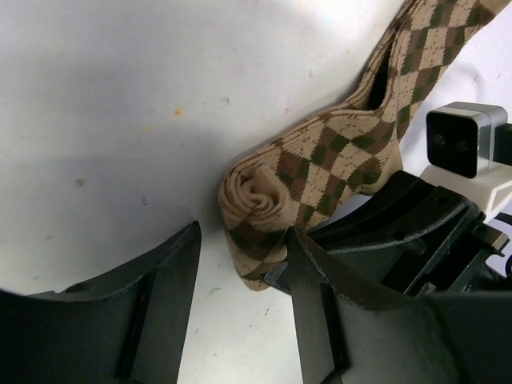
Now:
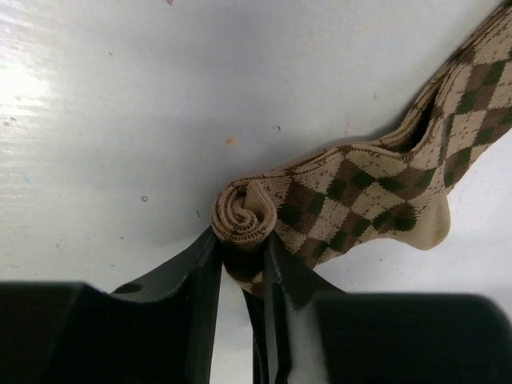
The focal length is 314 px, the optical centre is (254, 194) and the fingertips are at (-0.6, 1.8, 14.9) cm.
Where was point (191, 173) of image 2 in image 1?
[137, 149]
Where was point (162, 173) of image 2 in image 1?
[103, 149]
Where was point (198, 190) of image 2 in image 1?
[145, 170]
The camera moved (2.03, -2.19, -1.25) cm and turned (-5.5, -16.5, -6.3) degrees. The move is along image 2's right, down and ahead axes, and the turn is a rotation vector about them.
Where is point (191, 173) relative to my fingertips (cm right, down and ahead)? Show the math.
Same point in image 1: (137, 149)
Lens distortion: small
Corrected for the turn = (137, 149) rotated by (5.5, 16.5, 6.3) degrees = (238, 114)
Parallax in y = 114 − 173 = -59 px
Pixels from centre = 114 − 194 = -80 px
Depth = (focal length × move down − pixels from centre × move ahead) ÷ parallax = (314 × (-2.19) − (-80) × (-1.25)) ÷ (-59) = (-687.66 − 100) ÷ (-59) = -787.66 ÷ (-59) = 13.4 cm
Right of the camera = (x − centre x) × depth ÷ focal length = (191 − 254) × 13.4 ÷ 314 = -2.7 cm
Down from the camera = (y − centre y) × depth ÷ focal length = (173 − 194) × 13.4 ÷ 314 = -0.9 cm
From the fingertips = (right, down, depth) − fingertips = (-2.7, -0.9, 13.4) − (-0.6, 1.8, 14.9) = (-2.1, -2.7, -1.5) cm
Between the fingers? no
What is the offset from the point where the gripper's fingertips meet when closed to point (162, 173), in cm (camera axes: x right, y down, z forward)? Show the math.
Same point in image 1: (103, 149)
Lens distortion: small
Corrected for the turn = (103, 149) rotated by (5.5, 16.5, 6.3) degrees = (208, 112)
Parallax in y = 112 − 173 = -61 px
Pixels from centre = 112 − 194 = -82 px
Depth = (focal length × move down − pixels from centre × move ahead) ÷ parallax = (314 × (-2.19) − (-82) × (-1.25)) ÷ (-61) = (-687.66 − 102.5) ÷ (-61) = -790.16 ÷ (-61) = 13.0 cm
Right of the camera = (x − centre x) × depth ÷ focal length = (162 − 254) × 13.0 ÷ 314 = -3.8 cm
Down from the camera = (y − centre y) × depth ÷ focal length = (173 − 194) × 13.0 ÷ 314 = -0.9 cm
From the fingertips = (right, down, depth) − fingertips = (-3.8, -0.9, 13.0) − (-0.6, 1.8, 14.9) = (-3.2, -2.7, -1.9) cm
Between the fingers? no
